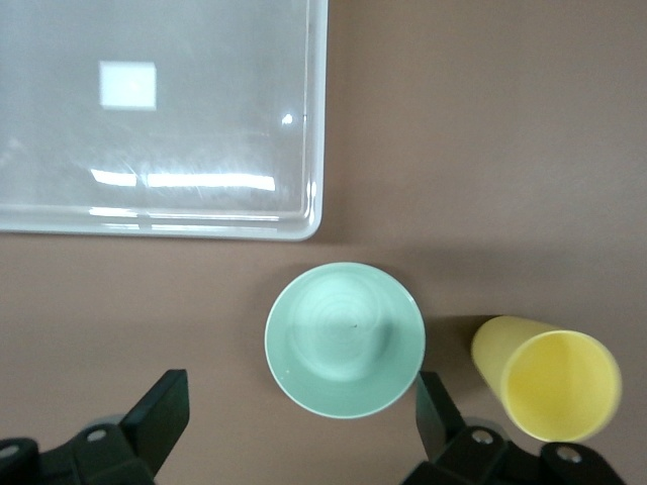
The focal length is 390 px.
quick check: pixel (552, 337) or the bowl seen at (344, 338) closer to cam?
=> pixel (552, 337)
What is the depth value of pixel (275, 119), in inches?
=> 12.8
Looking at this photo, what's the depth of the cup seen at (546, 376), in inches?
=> 11.9
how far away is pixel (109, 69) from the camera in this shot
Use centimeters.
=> 32.1
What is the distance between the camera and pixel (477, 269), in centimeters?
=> 33.1
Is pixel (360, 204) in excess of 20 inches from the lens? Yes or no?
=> no
